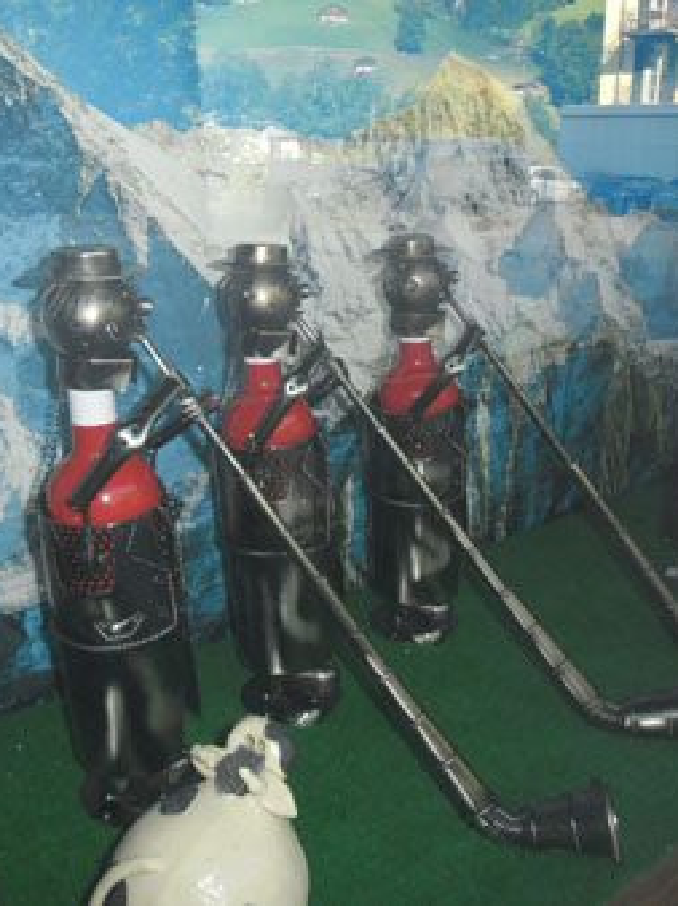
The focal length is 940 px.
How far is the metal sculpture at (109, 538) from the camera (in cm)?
63.6
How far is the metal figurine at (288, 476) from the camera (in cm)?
77.4
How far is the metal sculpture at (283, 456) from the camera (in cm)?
77.4
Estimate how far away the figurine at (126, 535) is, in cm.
63.6
